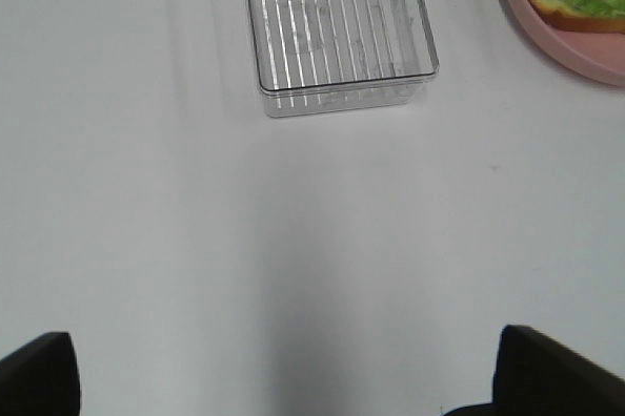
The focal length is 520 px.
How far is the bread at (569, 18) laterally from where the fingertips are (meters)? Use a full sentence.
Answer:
The lateral move that lines the hand up with the bread at (569, 18) is 0.23 meters to the right.
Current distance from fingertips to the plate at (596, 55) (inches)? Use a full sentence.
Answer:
The separation between the fingertips and the plate at (596, 55) measures 17 inches.
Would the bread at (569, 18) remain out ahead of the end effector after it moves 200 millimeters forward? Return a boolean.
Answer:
true
